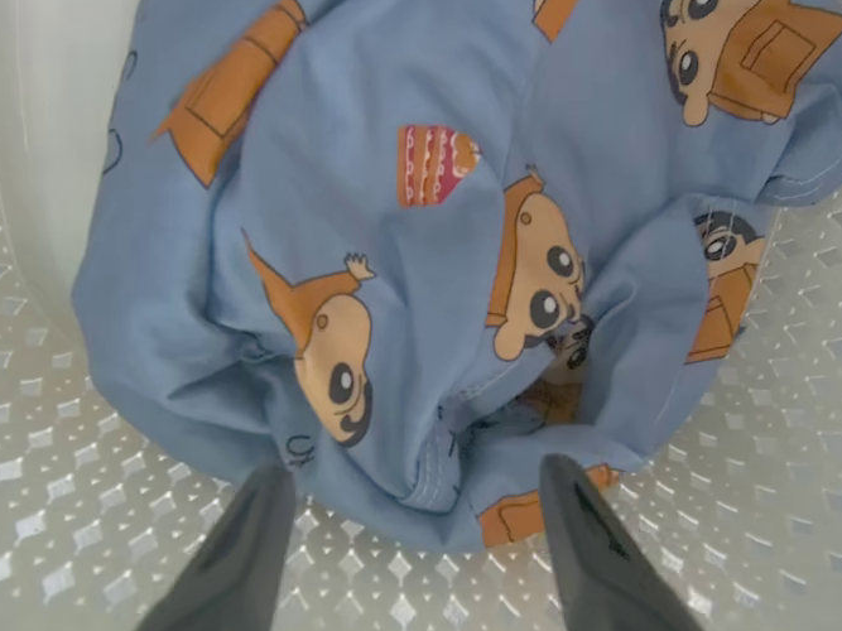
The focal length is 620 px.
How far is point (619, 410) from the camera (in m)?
0.163
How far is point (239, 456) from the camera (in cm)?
16.7
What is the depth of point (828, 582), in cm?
14.9
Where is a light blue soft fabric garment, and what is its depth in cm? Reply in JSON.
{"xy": [456, 120], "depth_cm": 15.1}
